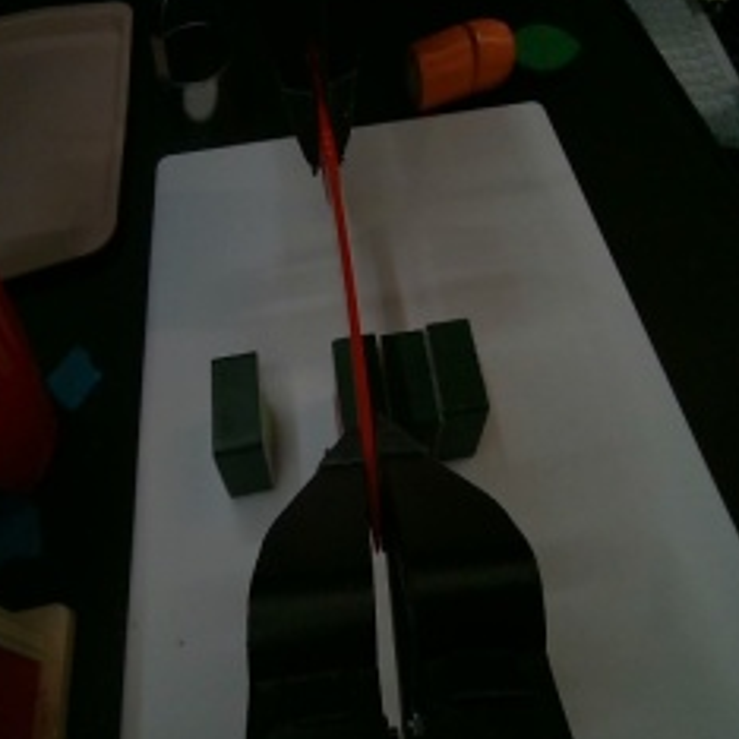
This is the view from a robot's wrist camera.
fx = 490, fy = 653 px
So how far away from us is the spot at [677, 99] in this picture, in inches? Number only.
14.0
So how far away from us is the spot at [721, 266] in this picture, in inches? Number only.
11.2
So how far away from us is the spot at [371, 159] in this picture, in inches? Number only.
12.8
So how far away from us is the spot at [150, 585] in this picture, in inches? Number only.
8.2
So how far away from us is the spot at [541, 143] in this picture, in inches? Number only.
13.0
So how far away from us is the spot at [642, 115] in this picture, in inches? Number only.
13.6
